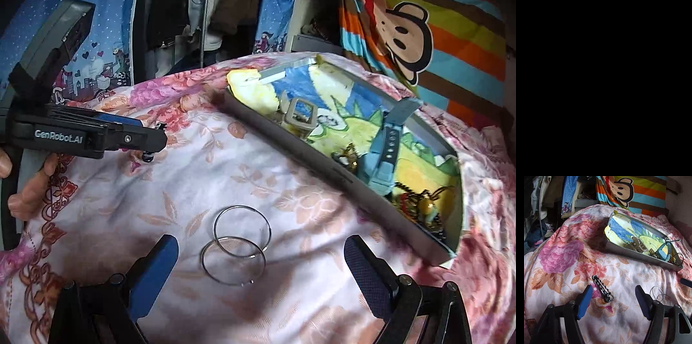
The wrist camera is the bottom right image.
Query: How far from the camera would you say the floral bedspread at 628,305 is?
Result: 12.6 centimeters
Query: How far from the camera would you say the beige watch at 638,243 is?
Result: 20.6 centimeters
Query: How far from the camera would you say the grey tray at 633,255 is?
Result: 20.6 centimeters
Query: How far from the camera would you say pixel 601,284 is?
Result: 14.0 centimeters
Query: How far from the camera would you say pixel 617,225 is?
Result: 30.6 centimeters
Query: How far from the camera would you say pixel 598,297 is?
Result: 12.6 centimeters
